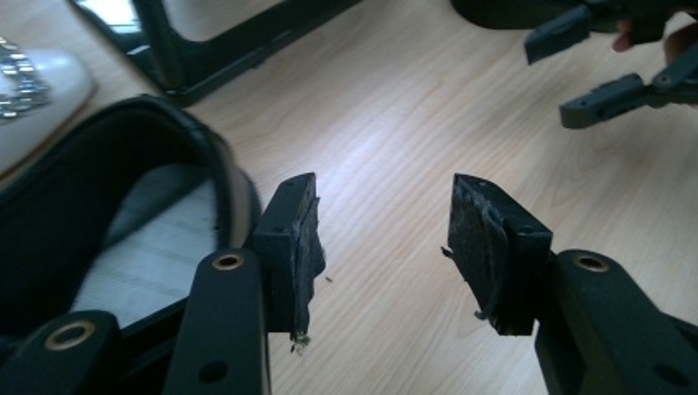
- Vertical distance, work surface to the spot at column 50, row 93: 3.2 cm.
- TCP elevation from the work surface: 11.3 cm.
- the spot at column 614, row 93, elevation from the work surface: 8.6 cm.
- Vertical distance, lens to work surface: 21.3 cm.
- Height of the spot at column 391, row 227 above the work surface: 0.0 cm.
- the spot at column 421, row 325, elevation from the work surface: 0.0 cm.
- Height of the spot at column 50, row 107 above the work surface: 2.8 cm.
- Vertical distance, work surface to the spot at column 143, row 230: 1.5 cm.
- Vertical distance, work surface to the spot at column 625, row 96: 8.7 cm.
